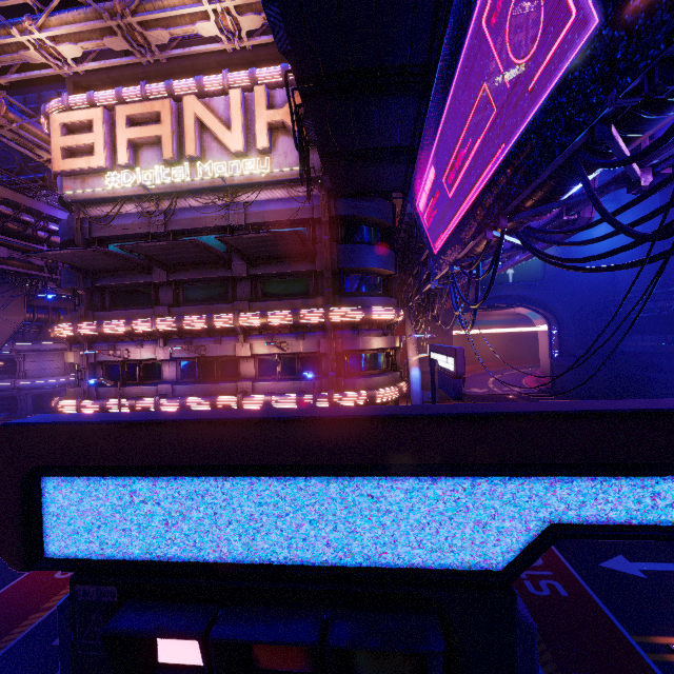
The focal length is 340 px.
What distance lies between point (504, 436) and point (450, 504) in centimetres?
46

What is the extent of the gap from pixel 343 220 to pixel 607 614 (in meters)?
19.2

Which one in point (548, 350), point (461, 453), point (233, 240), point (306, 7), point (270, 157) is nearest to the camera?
point (461, 453)

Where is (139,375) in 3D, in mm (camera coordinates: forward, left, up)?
(21344, 12506, -2435)

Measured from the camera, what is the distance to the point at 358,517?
1833 mm

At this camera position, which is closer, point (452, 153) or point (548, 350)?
point (452, 153)

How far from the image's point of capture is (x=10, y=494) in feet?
6.64

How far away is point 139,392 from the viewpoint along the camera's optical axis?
20578 millimetres

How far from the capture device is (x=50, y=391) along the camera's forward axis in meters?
42.8

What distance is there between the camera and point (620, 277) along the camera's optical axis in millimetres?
36688

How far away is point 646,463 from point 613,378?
151 ft

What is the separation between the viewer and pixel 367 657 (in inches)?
71.8

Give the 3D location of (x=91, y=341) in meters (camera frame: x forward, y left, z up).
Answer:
(21.00, 15.32, -0.30)

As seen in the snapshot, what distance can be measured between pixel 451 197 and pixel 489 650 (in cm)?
1216

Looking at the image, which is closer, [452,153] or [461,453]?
[461,453]

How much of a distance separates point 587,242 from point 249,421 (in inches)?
358

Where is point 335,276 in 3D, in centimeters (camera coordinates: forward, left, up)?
(1964, 9, 353)

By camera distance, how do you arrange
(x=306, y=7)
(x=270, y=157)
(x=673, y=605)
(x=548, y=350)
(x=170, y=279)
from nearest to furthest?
(x=306, y=7) < (x=673, y=605) < (x=270, y=157) < (x=170, y=279) < (x=548, y=350)

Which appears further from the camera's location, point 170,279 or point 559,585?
point 170,279

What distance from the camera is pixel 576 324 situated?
38.0 metres

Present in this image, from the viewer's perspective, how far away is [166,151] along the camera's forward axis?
18547 mm

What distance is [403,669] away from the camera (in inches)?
70.9

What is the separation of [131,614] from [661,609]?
45.7 ft
